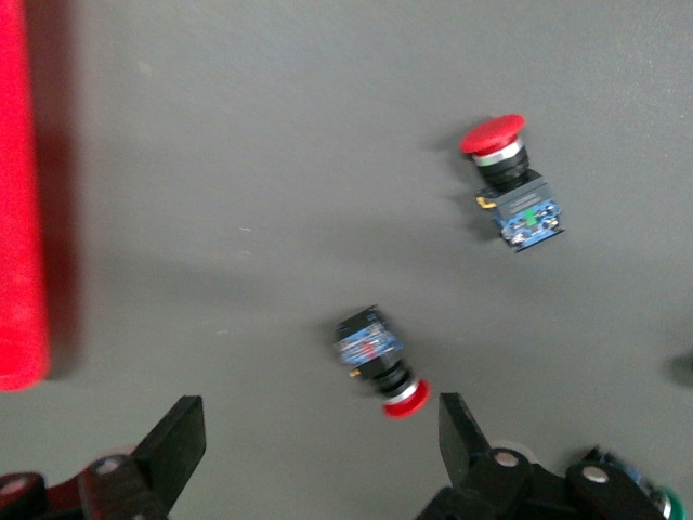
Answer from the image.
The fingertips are 15 cm off the tabletop.
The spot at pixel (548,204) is 3 cm above the tabletop.
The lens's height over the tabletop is 28 cm.
